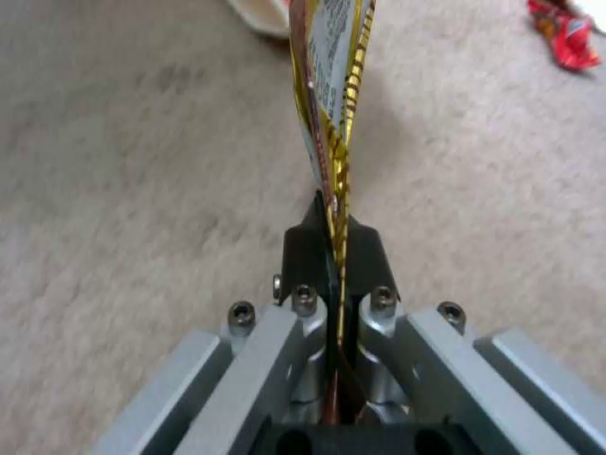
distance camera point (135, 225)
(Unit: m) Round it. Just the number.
0.13
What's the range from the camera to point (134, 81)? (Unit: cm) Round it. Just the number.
18
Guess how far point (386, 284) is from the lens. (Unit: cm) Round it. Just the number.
10
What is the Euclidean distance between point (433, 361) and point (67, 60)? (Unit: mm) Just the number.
224
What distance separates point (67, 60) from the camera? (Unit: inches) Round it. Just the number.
7
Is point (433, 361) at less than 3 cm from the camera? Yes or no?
No.
